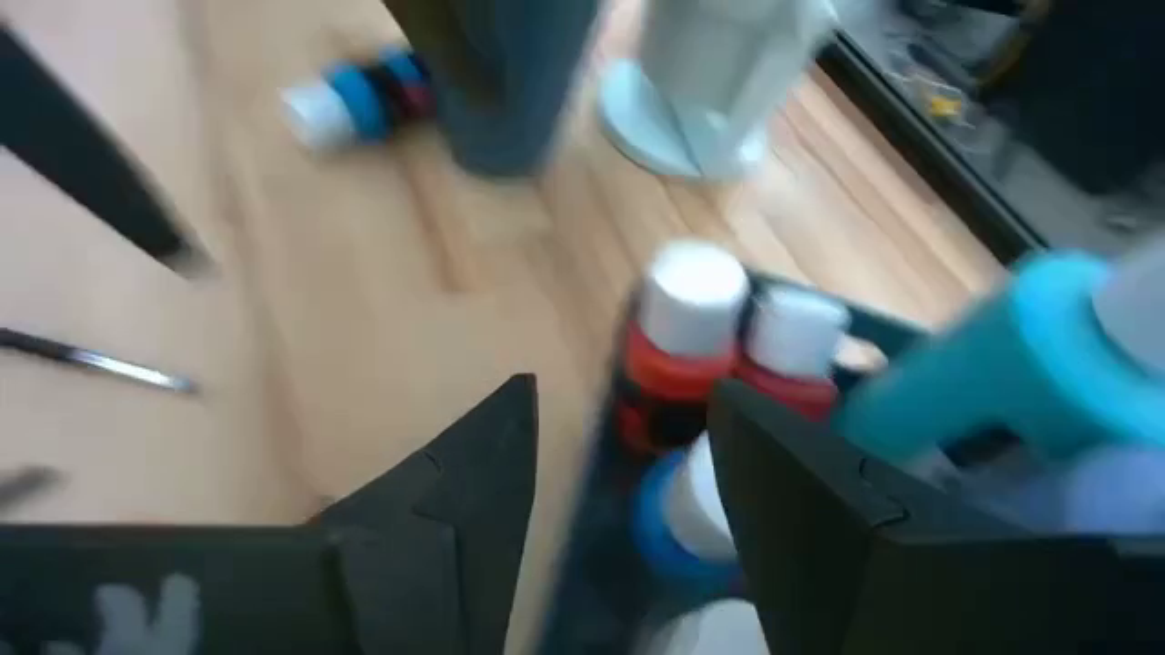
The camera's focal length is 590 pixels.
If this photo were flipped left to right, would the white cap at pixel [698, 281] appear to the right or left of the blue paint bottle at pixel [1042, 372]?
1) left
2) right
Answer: 2) right
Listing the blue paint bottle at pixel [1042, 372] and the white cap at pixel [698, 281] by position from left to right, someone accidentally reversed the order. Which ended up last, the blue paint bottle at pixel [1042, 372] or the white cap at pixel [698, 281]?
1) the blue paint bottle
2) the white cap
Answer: 2) the white cap
